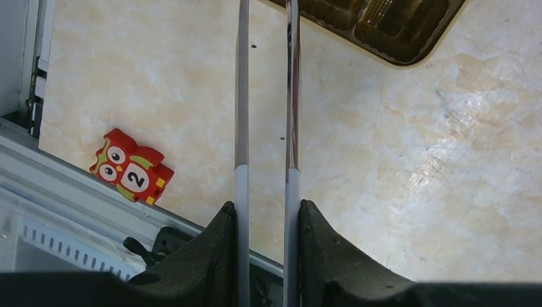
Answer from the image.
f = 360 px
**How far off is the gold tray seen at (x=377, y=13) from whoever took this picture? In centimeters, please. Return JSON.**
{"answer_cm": 25.5}

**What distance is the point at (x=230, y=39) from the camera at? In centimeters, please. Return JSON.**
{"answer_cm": 28.7}

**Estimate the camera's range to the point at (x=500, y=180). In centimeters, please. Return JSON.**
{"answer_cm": 29.6}

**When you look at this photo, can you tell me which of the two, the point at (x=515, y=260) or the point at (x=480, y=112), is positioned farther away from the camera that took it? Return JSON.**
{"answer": "point at (x=515, y=260)"}

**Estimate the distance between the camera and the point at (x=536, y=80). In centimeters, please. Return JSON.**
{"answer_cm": 26.0}

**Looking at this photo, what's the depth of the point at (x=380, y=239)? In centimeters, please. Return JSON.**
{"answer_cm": 33.9}

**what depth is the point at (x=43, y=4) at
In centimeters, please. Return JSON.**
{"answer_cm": 33.5}

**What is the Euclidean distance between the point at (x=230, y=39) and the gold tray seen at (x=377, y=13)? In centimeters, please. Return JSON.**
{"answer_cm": 11.1}

